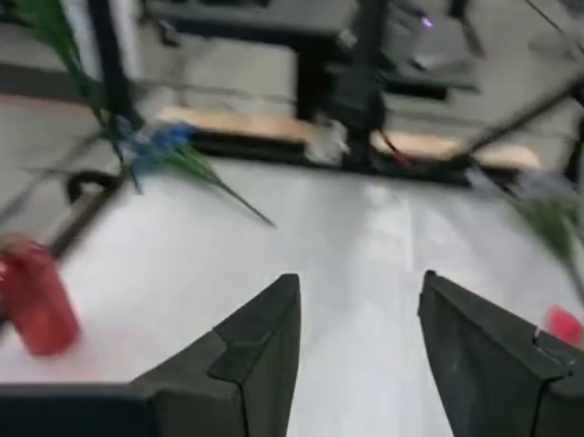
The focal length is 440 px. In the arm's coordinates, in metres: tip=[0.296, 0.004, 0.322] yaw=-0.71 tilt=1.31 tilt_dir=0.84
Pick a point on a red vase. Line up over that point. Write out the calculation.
Red vase: pixel (25, 280)
Spot straight below the gripper: below the picture
Error right in the picture ≈ -0.268 m
Error up in the picture ≈ 0.215 m
Picture right, in the arm's axes = (cos(yaw), sin(yaw)) = (cos(-0.71), sin(-0.71)) = (0.758, -0.652)
Picture up, in the arm's axes = (-sin(yaw), cos(yaw)) = (0.652, 0.758)
Move = error right × picture right + error up × picture up = -0.268 × (0.758, -0.652) + 0.215 × (0.652, 0.758) = (-0.063, 0.338) m
New position = tip + move = (0.296, 0.004) + (-0.063, 0.338) = (0.233, 0.342) m
Distance to move = √((-0.063)² + 0.338²) = 0.344 m
Lined up before the move (within 0.02 m)? 0.344 ≥ 0.02, so no
